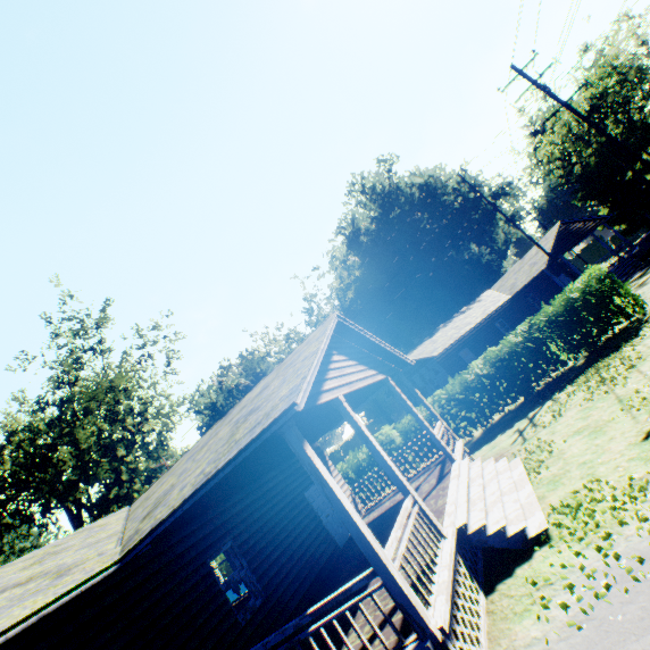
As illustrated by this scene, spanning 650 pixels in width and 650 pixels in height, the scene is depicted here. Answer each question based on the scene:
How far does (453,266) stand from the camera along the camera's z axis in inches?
1779

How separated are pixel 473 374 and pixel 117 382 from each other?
27367mm

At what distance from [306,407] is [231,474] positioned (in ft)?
6.56

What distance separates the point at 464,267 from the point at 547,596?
4169cm

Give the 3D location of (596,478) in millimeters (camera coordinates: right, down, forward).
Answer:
(5443, 3098, 7347)

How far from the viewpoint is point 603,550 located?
5.61 meters

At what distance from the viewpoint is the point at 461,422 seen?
17585mm

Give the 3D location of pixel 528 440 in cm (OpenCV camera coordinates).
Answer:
(680, 385, 1217)

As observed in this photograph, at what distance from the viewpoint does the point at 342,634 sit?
5.28 meters

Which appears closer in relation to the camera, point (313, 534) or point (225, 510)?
point (225, 510)

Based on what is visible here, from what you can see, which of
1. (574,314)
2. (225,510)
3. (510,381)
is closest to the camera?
(225,510)

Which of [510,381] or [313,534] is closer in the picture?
[313,534]

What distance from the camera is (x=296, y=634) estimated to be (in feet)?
27.9

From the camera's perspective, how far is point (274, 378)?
924cm

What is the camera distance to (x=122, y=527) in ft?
30.0

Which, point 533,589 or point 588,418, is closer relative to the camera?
point 533,589

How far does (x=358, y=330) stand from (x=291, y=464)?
593 cm

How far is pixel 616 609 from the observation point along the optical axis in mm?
4602

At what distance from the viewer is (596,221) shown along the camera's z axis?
32.8 meters

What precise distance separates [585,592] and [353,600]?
10.7 ft

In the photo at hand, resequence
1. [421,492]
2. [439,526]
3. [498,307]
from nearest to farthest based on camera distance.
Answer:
[439,526], [421,492], [498,307]

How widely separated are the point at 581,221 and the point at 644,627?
3600cm

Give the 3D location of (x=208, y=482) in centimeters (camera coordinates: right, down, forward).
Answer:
(-177, 239, 551)
